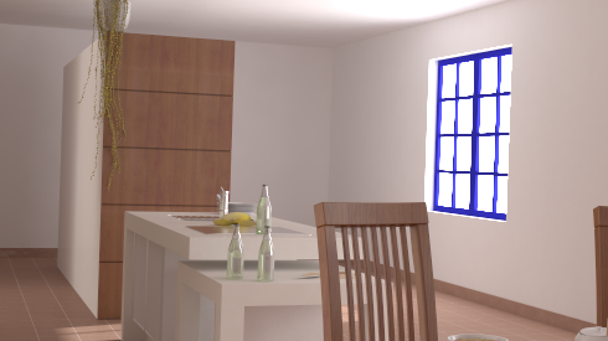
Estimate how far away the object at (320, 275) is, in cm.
484.4
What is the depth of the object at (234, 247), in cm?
465.5
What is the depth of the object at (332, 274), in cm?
488.8
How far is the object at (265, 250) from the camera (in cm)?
460.6
